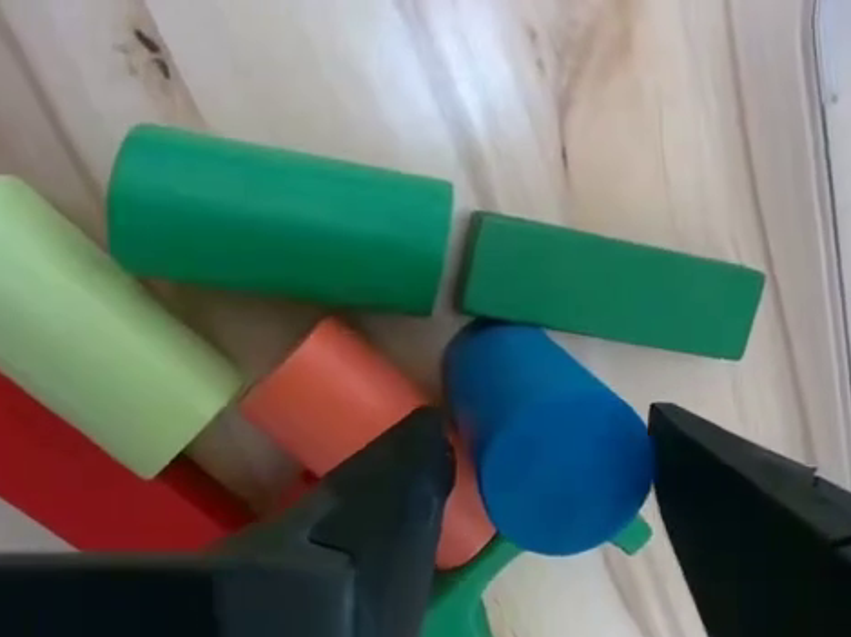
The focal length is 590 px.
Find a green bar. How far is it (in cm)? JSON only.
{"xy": [614, 285], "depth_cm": 14.0}
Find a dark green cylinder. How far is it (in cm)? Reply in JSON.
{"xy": [280, 218], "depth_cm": 10.9}
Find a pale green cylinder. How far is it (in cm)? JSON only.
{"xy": [62, 316], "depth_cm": 10.8}
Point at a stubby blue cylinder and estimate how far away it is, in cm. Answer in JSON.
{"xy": [547, 441], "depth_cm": 9.3}
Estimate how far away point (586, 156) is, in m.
0.147
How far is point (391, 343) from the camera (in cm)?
14.8
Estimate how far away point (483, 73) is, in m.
0.138
